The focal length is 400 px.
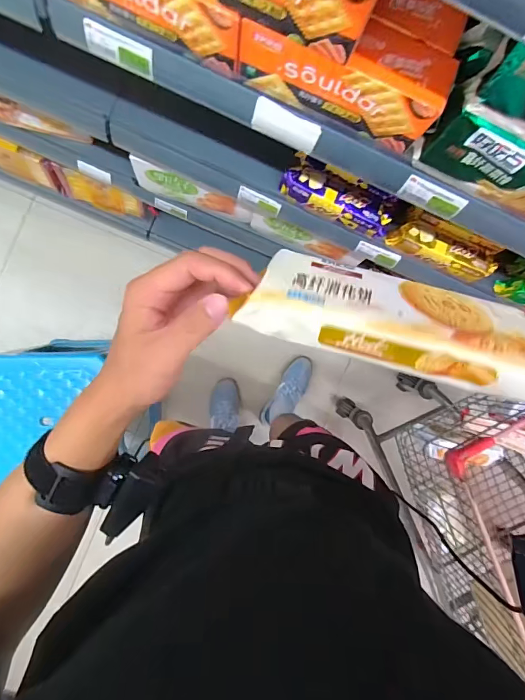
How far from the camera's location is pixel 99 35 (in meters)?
0.46

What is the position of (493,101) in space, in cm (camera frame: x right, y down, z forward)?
(21.5, -23.3, 37.6)

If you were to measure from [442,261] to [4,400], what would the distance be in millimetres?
891

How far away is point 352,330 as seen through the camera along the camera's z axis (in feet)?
0.79

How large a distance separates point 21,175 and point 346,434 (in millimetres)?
1218

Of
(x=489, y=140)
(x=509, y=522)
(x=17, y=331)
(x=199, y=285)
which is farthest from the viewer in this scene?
(x=17, y=331)

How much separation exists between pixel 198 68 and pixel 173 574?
540mm

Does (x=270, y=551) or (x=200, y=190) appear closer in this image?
(x=270, y=551)

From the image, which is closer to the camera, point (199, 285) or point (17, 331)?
point (199, 285)

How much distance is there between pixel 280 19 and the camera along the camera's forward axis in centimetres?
35.4

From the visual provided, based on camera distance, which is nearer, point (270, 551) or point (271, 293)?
point (271, 293)

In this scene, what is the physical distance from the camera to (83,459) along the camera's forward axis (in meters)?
0.29

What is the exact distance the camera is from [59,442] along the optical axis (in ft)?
0.93

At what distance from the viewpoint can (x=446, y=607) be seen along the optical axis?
0.94 meters

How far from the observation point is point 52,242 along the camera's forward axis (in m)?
1.30

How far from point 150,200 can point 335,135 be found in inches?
22.18

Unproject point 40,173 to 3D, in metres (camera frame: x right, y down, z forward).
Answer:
(-0.581, -0.462, 1.052)

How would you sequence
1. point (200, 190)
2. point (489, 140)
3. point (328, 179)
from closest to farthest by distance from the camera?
point (489, 140), point (328, 179), point (200, 190)

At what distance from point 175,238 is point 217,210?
0.33 m

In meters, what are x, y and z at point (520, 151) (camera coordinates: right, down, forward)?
(0.260, -0.200, 0.405)

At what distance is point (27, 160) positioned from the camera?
101.6 cm

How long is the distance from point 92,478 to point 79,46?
49.7cm

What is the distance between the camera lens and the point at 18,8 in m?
0.46
